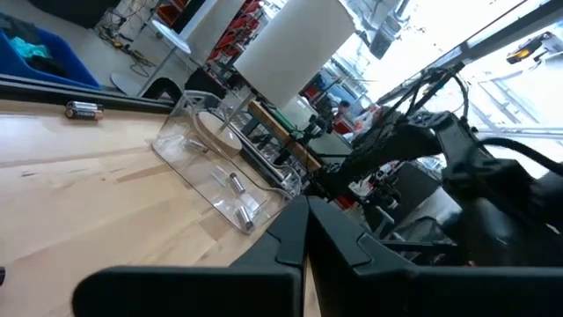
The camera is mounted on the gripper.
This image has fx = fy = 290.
- How far apart sideways are the gripper tips and the black-and-silver battery at (75,114), and in what direction (m)?
- 0.29 m left.
- Compute the distance along the gripper's forward axis from the finger tips to the black-and-silver battery at (75,114). Give it in m.
- 0.27 m.
